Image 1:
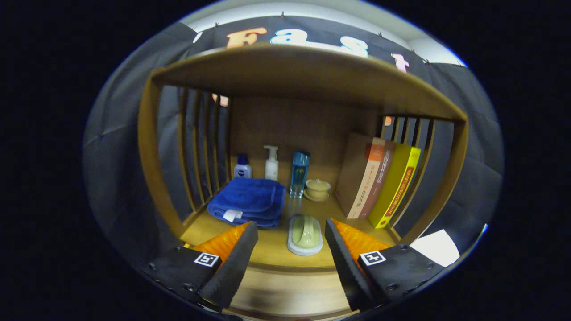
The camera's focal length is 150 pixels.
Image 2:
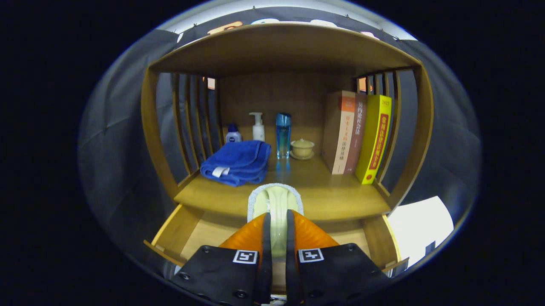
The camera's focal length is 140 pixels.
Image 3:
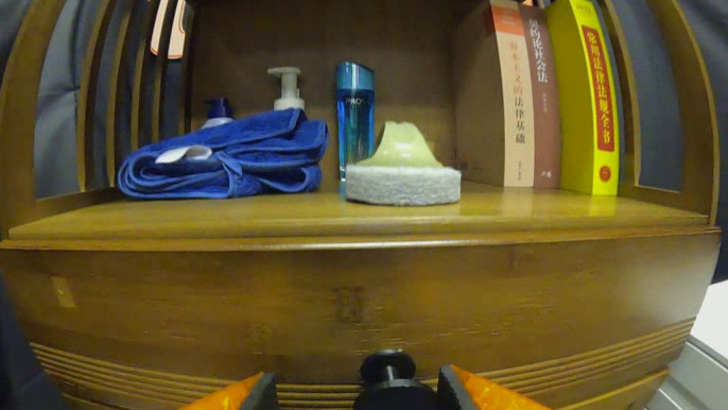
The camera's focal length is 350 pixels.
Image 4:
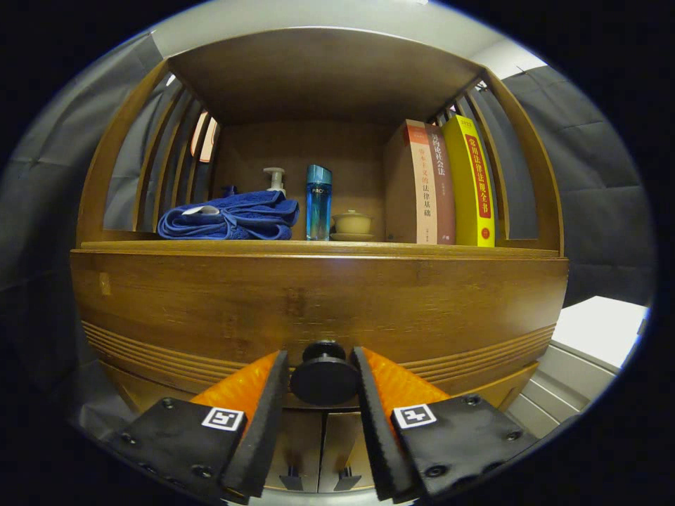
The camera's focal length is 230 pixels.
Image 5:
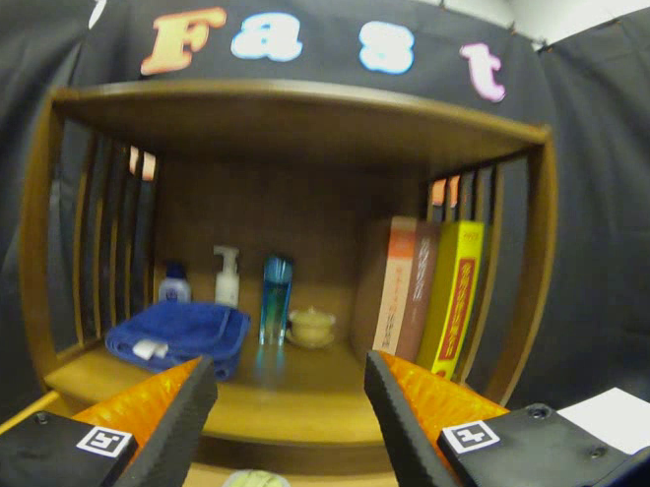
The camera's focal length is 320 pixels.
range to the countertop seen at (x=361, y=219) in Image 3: 16.8 cm
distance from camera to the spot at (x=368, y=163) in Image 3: 22.4 cm
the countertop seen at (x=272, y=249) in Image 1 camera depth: 26.7 cm
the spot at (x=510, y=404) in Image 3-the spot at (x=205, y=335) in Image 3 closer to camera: the spot at (x=510, y=404) in Image 3
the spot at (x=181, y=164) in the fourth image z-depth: 32.8 cm
